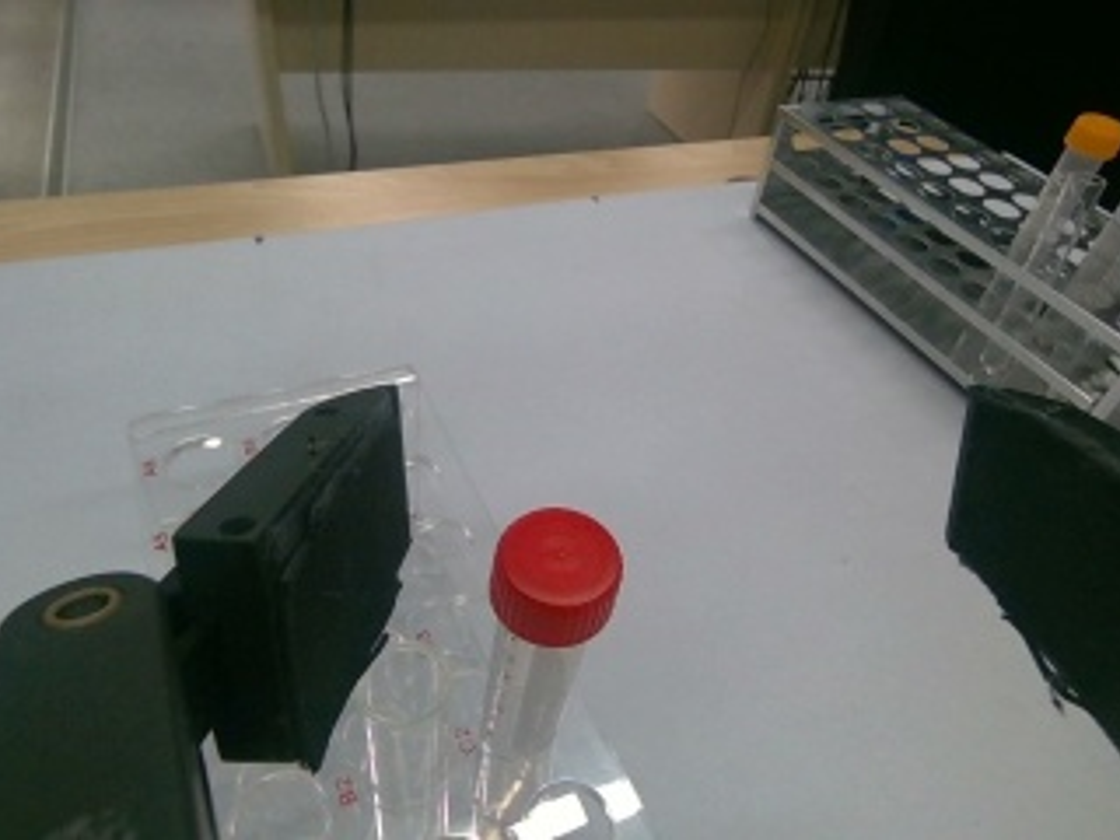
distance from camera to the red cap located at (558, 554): 4.8 inches
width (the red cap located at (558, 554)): 0.8 inches
